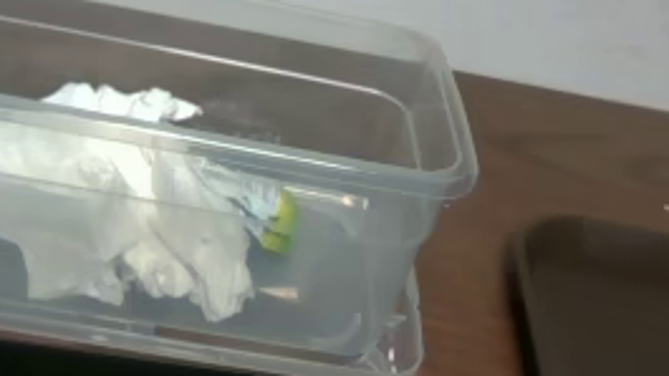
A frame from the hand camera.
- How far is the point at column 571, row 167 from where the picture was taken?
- 542 millimeters
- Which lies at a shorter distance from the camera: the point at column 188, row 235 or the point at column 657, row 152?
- the point at column 188, row 235
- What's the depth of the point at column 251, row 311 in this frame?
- 328 millimeters
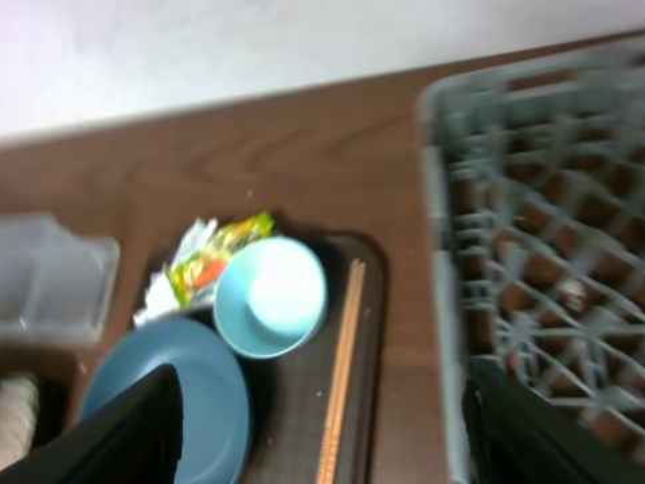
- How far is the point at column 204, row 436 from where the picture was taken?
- 443 millimeters
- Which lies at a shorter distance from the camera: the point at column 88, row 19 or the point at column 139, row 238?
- the point at column 88, row 19
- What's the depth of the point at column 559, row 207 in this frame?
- 408 millimeters
